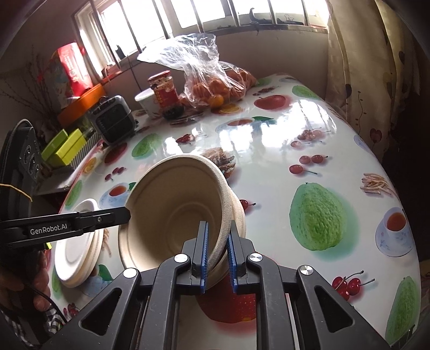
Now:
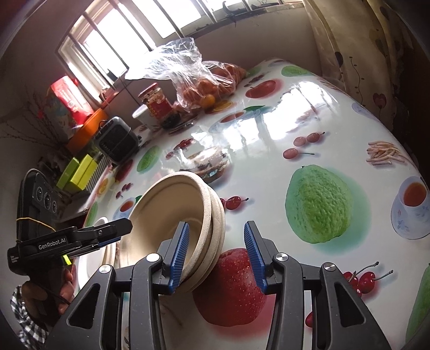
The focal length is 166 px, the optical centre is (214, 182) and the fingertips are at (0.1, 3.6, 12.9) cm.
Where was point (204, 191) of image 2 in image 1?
[223, 185]
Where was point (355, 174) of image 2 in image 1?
[350, 197]
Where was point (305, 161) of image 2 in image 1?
[308, 178]
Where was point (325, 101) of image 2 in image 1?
[331, 128]
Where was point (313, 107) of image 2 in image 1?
[320, 131]
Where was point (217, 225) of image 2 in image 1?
[239, 225]
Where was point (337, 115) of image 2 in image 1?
[340, 143]
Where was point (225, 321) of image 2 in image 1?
[230, 317]
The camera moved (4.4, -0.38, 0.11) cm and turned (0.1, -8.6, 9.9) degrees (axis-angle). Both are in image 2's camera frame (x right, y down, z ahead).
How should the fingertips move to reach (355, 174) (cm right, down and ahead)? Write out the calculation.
Match in image 1: (350, 197)
Lens distortion: too large to triangulate
Depth ≈ 12.9 cm
Right of the camera ≈ 15.0 cm
Down from the camera ≈ -0.9 cm
Offset = (right, down, depth) - fingertips = (15.0, -0.9, 12.9) - (0.1, 3.6, 12.9) = (14.9, -4.5, 0.0) cm
Between the fingers? no
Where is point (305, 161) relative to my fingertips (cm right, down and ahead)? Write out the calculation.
Match in image 1: (308, 178)
Lens distortion: too large to triangulate
Depth ≈ 17.7 cm
Right of the camera ≈ 10.9 cm
Down from the camera ≈ -2.6 cm
Offset = (right, down, depth) - fingertips = (10.9, -2.6, 17.7) - (0.1, 3.6, 12.9) = (10.8, -6.2, 4.8) cm
Between the fingers? no
